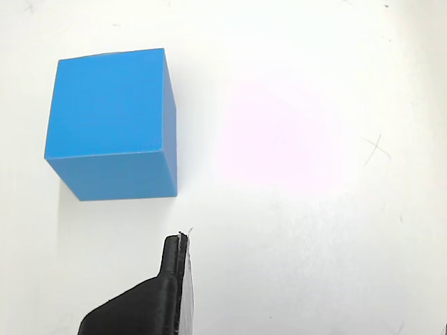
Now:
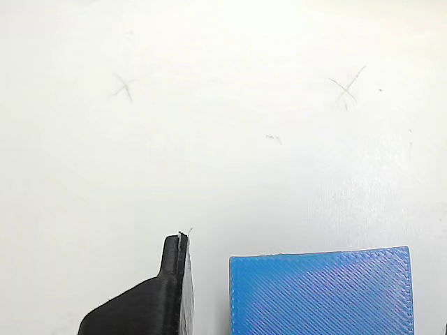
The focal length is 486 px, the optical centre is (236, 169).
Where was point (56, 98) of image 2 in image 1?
out of view
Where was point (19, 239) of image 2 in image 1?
out of view
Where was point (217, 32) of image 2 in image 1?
out of view
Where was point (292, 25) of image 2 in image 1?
out of view
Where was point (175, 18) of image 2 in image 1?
out of view
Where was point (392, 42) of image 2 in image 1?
out of view
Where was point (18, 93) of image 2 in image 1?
out of view
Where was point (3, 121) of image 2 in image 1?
out of view
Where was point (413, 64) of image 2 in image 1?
out of view
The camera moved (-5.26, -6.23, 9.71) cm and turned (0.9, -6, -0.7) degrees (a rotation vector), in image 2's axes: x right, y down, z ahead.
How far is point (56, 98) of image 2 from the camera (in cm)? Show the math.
Match in image 1: out of view, so can't triangulate
Estimated depth ≈ 23.5 cm
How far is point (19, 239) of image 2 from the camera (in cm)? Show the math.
Match in image 1: out of view, so can't triangulate
Estimated depth ≈ 20.6 cm
